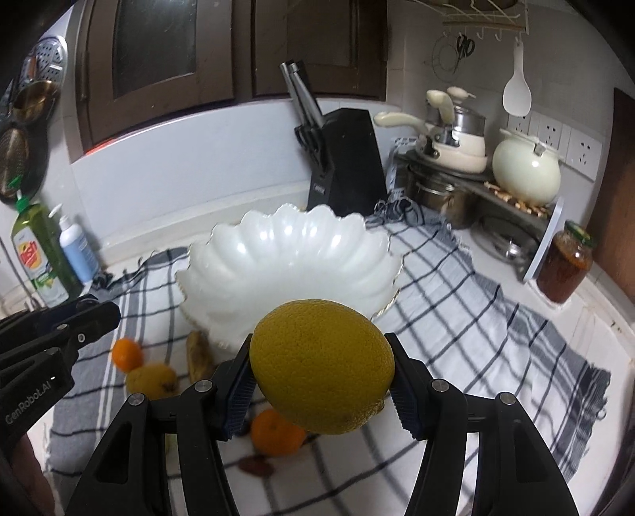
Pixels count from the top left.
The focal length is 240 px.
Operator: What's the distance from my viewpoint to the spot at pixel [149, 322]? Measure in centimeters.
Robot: about 29.3cm
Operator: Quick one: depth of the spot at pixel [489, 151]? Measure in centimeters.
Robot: about 44.4cm
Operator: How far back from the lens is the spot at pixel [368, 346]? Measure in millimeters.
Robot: about 82mm
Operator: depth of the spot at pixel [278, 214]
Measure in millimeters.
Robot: about 404mm
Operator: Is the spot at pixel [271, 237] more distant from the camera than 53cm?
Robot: no
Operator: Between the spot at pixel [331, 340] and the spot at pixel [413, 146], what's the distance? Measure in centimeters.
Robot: about 60.3cm
